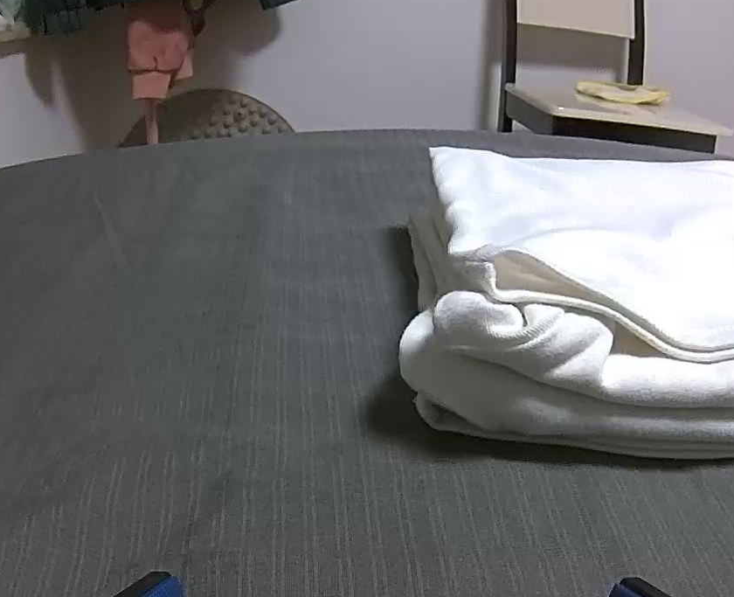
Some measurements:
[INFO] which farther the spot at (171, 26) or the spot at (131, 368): the spot at (171, 26)
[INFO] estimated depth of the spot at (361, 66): 1.647 m
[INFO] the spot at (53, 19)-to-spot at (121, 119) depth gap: 0.378 m
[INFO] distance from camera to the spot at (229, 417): 0.253 m
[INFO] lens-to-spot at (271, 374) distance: 0.280 m
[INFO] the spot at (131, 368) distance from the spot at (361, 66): 1.509 m
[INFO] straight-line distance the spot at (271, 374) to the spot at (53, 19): 1.212 m
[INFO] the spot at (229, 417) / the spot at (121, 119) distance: 1.467 m
